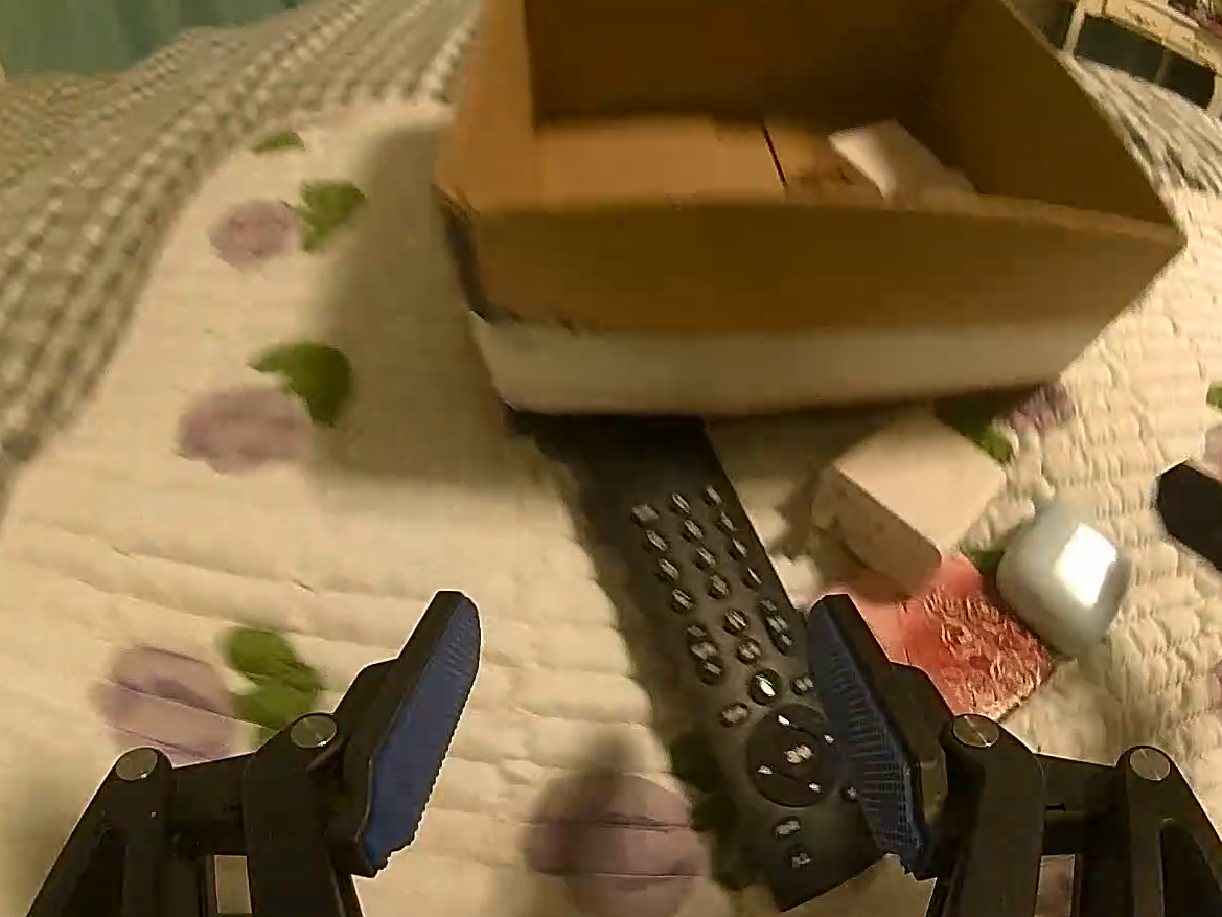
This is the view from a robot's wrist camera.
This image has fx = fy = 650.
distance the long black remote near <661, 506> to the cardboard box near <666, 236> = 8 cm
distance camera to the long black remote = 19 cm
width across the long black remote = 4 cm
